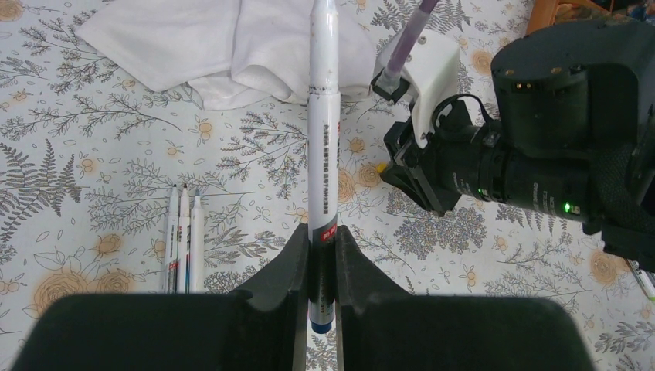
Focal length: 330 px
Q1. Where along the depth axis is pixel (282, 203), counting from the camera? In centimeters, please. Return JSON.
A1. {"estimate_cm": 35.6}

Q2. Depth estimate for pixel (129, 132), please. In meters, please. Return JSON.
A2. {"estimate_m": 0.340}

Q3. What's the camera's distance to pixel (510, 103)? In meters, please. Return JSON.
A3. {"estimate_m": 0.185}

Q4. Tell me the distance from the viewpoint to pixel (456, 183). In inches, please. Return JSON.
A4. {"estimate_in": 10.4}

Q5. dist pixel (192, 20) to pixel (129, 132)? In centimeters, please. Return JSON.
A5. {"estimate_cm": 14.0}

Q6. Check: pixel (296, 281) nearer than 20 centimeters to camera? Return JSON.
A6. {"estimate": true}

